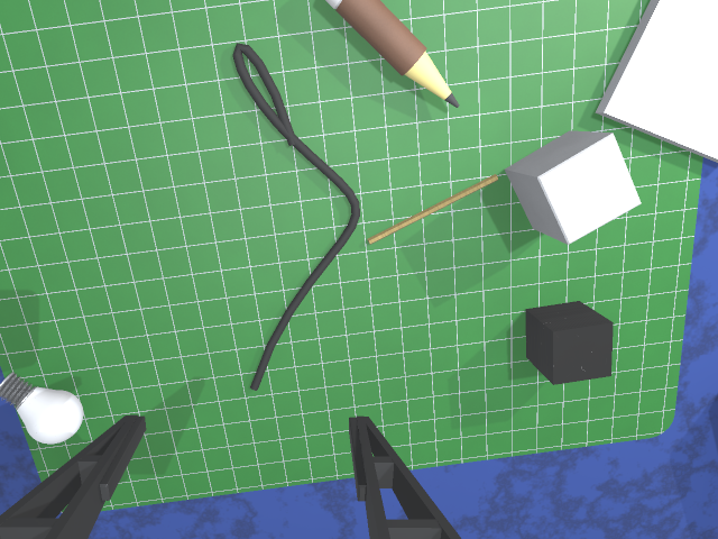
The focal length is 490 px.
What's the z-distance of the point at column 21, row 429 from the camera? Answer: Approximately 30.9 centimetres.
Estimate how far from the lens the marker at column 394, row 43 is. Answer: Roughly 25.4 centimetres from the viewpoint.
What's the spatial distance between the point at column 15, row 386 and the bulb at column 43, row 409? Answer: They're about 2.3 centimetres apart.
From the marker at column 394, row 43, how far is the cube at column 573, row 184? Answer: Around 11.7 centimetres.
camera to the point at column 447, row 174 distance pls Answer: Somewhere near 29.6 centimetres.
